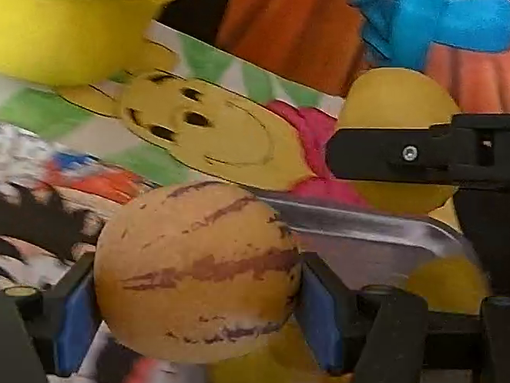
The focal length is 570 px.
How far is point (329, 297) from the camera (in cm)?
11.0
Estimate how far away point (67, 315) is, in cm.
10.5
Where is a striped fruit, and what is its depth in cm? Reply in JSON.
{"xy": [196, 266], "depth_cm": 11.6}
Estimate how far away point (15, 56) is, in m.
0.403
